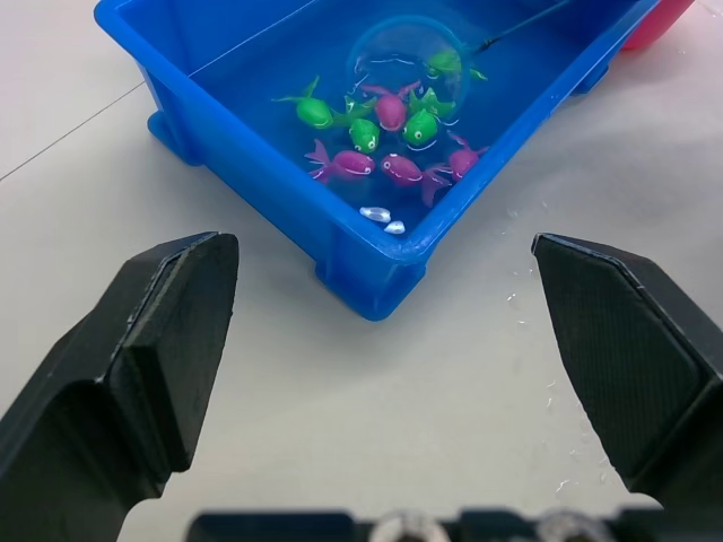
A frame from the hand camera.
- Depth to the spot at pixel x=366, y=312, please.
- 23.5 cm
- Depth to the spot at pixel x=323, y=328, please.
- 24.4 cm
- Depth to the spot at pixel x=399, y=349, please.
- 24.4 cm
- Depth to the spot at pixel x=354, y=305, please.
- 24.1 cm
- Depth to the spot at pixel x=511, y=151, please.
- 20.0 cm
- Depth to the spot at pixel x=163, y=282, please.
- 6.6 cm
